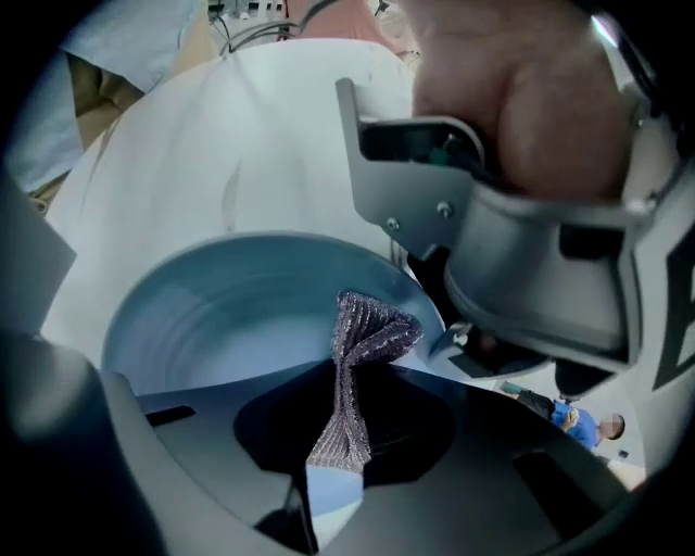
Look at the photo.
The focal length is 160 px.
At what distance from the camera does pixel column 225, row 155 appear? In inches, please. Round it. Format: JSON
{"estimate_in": 3}
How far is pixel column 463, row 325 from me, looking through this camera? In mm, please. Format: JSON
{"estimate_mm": 85}
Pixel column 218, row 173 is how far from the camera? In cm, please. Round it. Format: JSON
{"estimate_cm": 7}
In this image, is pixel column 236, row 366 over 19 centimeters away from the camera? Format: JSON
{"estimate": false}
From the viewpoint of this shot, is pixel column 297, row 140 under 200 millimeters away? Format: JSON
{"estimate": true}
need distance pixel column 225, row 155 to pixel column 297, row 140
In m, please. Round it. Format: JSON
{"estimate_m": 0.05}
